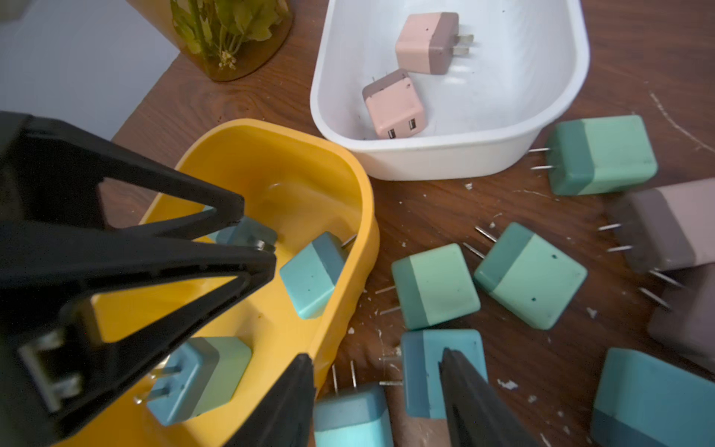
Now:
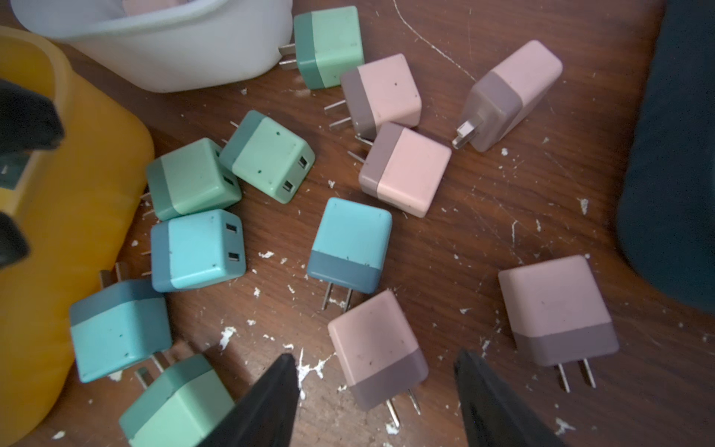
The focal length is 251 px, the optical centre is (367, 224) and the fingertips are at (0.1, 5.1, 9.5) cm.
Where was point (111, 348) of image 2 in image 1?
out of view
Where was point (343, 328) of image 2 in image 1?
out of view
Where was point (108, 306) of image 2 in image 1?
[354, 421]
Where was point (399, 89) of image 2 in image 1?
out of view
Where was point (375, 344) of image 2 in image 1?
out of view
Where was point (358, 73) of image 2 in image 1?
[663, 198]
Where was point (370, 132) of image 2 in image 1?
[679, 269]
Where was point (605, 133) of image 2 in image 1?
out of view
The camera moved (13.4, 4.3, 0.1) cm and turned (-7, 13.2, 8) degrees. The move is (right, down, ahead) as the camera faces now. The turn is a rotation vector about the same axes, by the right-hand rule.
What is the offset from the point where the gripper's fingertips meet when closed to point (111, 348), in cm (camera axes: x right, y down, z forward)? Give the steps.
In image 1: out of view, so can't triangulate
Estimated depth ~ 14.8 cm
Right of the camera ~ -15.2 cm
Down from the camera ~ 6.8 cm
From the fingertips = (right, down, depth) - fingertips = (-15.2, 6.8, 14.8) - (0.1, 5.1, 9.5) = (-15.3, 1.7, 5.3) cm
Is that point where the fingertips would close? no
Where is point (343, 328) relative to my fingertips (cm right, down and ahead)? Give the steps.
In image 1: out of view, so can't triangulate
Estimated depth ~ 14.0 cm
Right of the camera ~ -1.4 cm
Down from the camera ~ 5.4 cm
From the fingertips = (right, down, depth) - fingertips = (-1.4, 5.4, 14.0) - (0.1, 5.1, 9.5) = (-1.5, 0.3, 4.5) cm
Is that point where the fingertips would close? no
